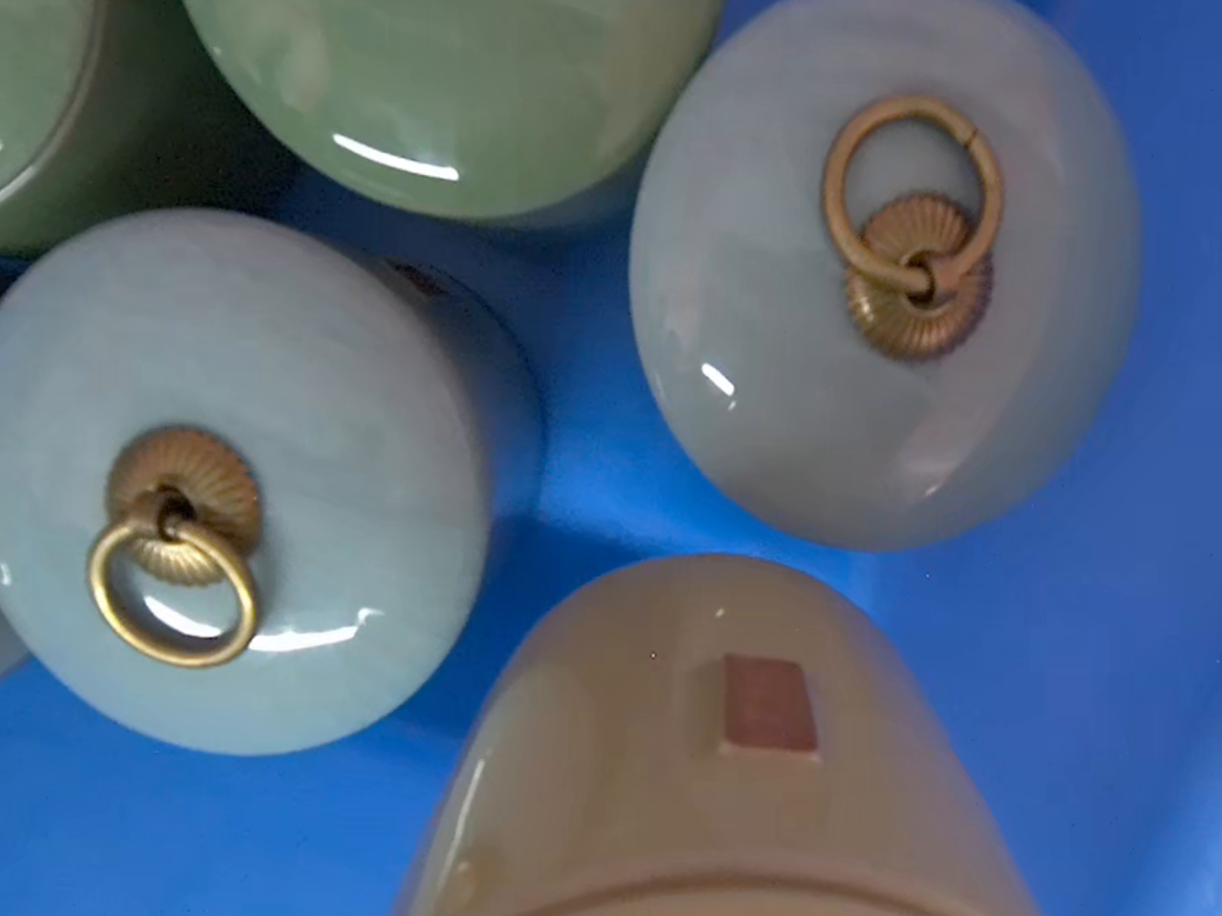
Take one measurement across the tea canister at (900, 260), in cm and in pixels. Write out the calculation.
Real size ≈ 7.6 cm
Opposite edges: (632, 260), (1138, 260)
Size in pixels = 1138 - 632 = 506 px
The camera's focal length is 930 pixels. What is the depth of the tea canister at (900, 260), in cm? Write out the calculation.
Depth = focal length * real size / size in pixels = 930 * 7.6 / 506 = 14.0 cm
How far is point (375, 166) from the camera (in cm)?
13.6
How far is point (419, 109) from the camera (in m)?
0.13
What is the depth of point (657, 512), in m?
0.24
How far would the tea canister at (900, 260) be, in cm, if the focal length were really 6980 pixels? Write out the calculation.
Depth = focal length * real size / size in pixels = 6980 * 7.6 / 506 = 104.8 cm
